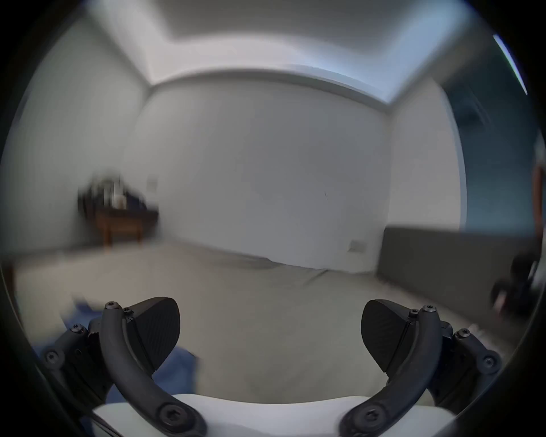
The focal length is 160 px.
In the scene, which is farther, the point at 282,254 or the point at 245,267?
the point at 282,254

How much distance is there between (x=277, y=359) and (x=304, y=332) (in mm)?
164

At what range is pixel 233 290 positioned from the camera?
74.4 cm

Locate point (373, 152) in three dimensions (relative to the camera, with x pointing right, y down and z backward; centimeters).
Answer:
(99.6, -66.5, -132.5)

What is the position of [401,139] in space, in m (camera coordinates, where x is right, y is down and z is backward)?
(1.220, -0.762, -1.101)

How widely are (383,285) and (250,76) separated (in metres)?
2.325

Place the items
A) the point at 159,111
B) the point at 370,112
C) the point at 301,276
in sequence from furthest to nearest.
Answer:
the point at 159,111 > the point at 370,112 > the point at 301,276

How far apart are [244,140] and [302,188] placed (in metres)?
0.714

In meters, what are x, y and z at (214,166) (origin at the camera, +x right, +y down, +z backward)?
(-0.561, -0.512, -1.433)

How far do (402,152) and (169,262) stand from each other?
84.04 inches

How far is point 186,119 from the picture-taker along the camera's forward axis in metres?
1.461

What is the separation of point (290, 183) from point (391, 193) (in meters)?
1.015

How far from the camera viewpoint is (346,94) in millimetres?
1341

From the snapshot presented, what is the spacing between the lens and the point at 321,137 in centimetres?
136.3

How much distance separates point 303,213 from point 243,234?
55.5cm

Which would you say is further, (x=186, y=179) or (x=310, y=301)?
(x=186, y=179)

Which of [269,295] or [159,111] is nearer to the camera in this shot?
[269,295]

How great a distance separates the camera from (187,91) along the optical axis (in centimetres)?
146.3

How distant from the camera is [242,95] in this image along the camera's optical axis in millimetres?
1417

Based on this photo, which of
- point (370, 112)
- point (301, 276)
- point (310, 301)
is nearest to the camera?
point (310, 301)

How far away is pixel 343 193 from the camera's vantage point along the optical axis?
53.10 inches

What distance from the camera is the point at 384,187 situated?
1315mm

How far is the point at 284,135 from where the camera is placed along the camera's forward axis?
1.388 meters
